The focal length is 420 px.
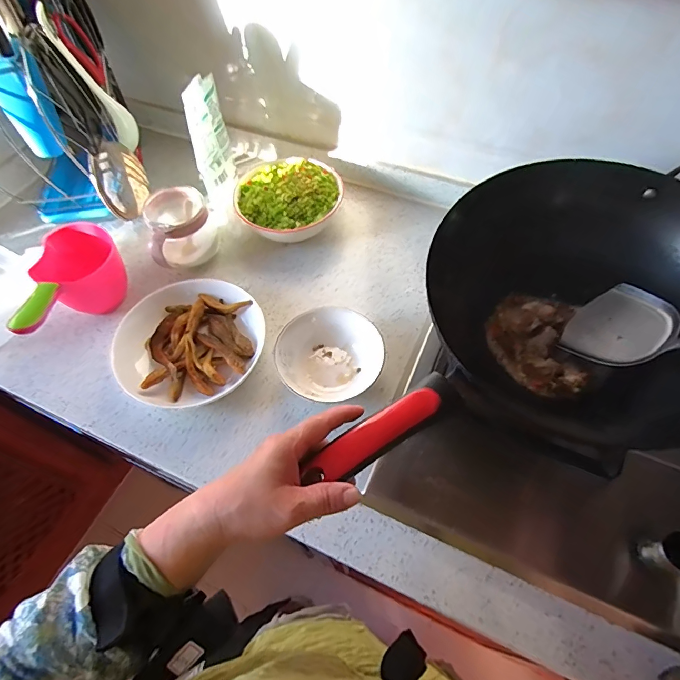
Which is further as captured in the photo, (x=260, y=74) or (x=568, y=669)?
(x=260, y=74)

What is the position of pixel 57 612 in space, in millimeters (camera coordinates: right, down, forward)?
(-174, 168, 258)

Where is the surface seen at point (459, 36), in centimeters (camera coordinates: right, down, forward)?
(15.1, -38.4, 53.1)

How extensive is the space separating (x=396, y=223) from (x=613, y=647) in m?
0.60

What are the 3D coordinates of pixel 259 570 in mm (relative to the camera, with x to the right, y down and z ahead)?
(-191, 548, 999)

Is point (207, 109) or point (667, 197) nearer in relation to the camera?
point (667, 197)

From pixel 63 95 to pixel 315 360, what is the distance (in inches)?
20.07

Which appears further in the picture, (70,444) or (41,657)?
(70,444)

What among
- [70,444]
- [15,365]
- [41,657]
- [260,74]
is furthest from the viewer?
[70,444]

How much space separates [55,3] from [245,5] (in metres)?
0.26

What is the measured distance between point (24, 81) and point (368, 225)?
1.627 feet

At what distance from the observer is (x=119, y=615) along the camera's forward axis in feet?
0.83

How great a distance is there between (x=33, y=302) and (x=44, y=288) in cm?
2.1

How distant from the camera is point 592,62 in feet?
1.60

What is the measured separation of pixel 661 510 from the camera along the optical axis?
569mm

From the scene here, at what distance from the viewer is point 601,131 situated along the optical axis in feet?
1.78

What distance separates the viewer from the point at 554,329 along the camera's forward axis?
1.657ft

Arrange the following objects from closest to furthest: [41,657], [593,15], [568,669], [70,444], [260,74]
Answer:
[41,657] < [568,669] < [593,15] < [260,74] < [70,444]

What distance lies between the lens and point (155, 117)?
2.830 ft

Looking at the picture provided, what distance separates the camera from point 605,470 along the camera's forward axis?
1.553 feet

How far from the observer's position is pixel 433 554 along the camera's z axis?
447 mm

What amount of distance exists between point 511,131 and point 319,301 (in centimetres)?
36.5

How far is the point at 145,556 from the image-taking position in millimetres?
273
